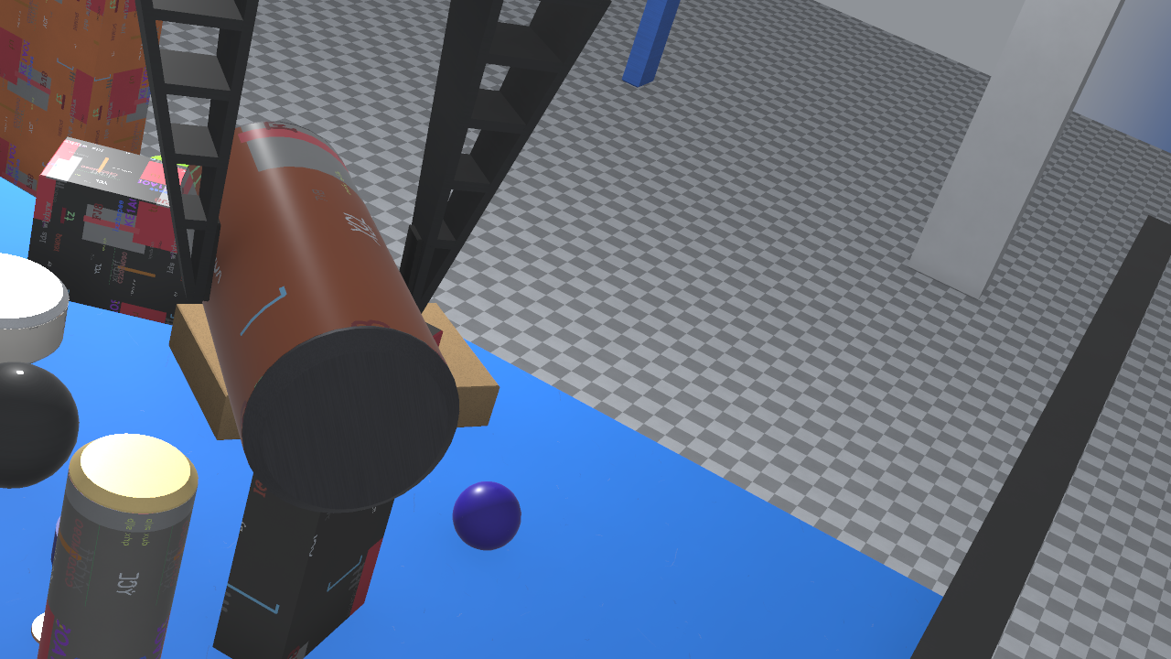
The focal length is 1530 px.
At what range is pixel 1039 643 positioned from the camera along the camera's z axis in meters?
2.215

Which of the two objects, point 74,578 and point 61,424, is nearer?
point 74,578

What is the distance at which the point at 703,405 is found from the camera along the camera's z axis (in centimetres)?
253.2

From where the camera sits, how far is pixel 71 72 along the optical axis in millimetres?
1035

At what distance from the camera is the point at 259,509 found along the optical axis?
0.711 meters

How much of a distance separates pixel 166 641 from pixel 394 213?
210.4cm

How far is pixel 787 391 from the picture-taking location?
266.6cm

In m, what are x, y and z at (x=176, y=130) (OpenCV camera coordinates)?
(-0.104, -0.051, 0.388)

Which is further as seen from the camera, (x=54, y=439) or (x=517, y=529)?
(x=517, y=529)

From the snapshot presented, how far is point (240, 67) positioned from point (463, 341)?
66.2cm

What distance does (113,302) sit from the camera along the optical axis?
986mm

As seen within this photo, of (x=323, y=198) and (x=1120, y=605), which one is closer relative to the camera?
(x=323, y=198)

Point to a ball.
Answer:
[487,515]

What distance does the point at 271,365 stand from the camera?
1.160 ft

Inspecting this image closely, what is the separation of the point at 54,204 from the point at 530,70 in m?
0.629

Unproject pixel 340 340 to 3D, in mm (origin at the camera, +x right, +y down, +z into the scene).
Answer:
(-57, 2, 354)

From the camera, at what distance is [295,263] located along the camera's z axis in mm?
382

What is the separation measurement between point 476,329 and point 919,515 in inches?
30.67
